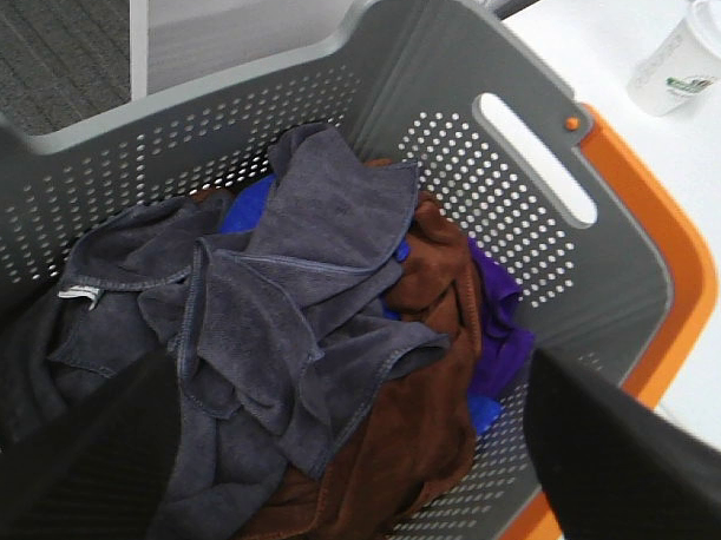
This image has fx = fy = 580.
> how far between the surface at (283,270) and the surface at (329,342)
0.058 metres
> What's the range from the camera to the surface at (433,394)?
0.361 metres
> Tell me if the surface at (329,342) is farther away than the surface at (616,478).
yes
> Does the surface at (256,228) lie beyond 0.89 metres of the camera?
no
